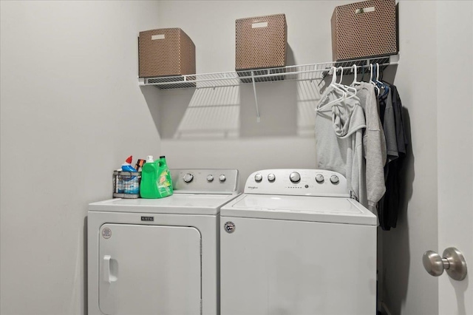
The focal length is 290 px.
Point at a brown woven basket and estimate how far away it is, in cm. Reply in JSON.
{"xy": [165, 53], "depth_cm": 170.8}
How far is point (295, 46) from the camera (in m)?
1.829
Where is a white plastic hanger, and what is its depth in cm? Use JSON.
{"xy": [329, 89], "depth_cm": 153.3}
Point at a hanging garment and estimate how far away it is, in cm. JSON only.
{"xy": [394, 169], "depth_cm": 142.1}
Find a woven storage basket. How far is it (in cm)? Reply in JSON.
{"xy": [261, 42], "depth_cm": 159.7}
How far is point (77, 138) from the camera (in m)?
1.296
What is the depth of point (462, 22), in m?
0.668
